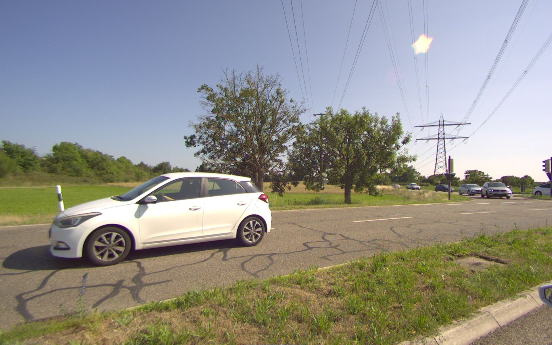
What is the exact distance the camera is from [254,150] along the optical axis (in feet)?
48.9

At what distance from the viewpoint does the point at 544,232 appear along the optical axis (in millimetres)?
6773

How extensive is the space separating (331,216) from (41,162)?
254 ft

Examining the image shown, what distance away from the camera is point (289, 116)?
45.4 feet

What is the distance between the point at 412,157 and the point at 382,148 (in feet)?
7.80

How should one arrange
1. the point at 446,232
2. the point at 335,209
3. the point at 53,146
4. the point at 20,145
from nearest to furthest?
the point at 446,232 → the point at 335,209 → the point at 20,145 → the point at 53,146

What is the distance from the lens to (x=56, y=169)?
199 ft

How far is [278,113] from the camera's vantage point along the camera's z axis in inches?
599

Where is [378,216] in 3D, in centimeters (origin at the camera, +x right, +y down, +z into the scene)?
(364, 145, 1028)

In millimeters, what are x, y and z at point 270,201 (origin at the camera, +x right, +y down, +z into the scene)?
(-174, 564, 6171)

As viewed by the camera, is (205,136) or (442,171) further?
(442,171)

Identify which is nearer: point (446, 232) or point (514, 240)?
point (514, 240)

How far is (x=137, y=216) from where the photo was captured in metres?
4.74

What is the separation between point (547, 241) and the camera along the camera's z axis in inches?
222

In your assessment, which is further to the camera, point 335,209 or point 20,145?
point 20,145

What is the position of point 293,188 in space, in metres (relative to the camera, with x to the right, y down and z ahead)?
(2.86, 2.49, 53.43)

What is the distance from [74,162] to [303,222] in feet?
248

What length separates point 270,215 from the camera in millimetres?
6078

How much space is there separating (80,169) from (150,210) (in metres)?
76.3

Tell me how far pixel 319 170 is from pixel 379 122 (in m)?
5.53

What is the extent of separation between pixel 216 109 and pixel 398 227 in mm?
10254

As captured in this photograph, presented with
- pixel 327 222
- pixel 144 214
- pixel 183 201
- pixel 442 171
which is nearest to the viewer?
pixel 144 214

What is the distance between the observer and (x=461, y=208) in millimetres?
13480
